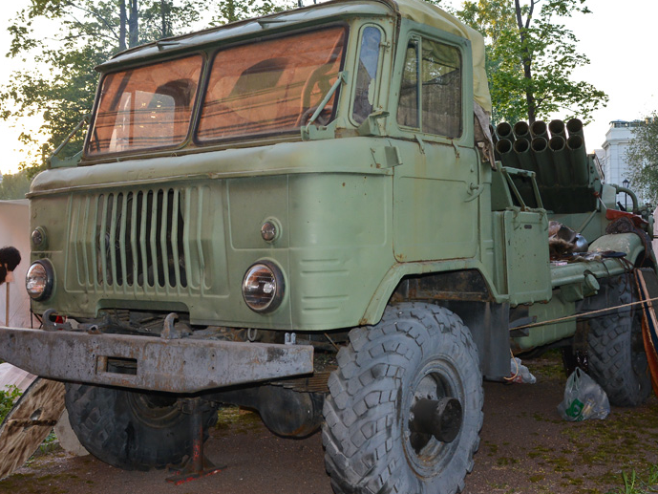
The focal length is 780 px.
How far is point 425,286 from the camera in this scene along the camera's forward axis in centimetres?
512

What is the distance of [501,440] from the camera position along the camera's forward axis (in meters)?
6.31

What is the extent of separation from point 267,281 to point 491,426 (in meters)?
3.59

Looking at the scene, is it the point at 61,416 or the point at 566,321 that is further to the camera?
the point at 566,321

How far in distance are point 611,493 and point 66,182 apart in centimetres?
384

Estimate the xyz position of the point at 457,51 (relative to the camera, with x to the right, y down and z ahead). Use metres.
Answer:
(0.85, -1.29, 5.10)

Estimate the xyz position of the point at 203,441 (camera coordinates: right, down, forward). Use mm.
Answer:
(-853, 1327, 5377)

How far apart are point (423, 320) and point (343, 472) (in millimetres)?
974

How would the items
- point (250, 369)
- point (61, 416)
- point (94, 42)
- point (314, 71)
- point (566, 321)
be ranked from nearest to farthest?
point (250, 369)
point (314, 71)
point (61, 416)
point (566, 321)
point (94, 42)

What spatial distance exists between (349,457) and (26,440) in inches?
99.0

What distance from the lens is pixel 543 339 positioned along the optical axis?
6175mm

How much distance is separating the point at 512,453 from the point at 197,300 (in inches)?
119

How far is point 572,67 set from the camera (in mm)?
20134

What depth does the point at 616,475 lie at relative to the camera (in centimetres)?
528

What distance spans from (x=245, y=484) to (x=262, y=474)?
0.26 m

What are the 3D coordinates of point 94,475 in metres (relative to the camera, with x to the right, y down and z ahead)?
(-1.62, 1.57, 5.46)

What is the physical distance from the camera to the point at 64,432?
5.65 metres

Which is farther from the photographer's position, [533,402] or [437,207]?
[533,402]

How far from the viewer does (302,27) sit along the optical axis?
4.57 metres

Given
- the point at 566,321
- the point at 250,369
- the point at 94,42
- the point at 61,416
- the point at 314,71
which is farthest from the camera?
the point at 94,42

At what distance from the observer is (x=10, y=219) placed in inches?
456

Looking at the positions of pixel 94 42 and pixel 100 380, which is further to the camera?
pixel 94 42

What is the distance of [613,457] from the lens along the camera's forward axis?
18.8 ft
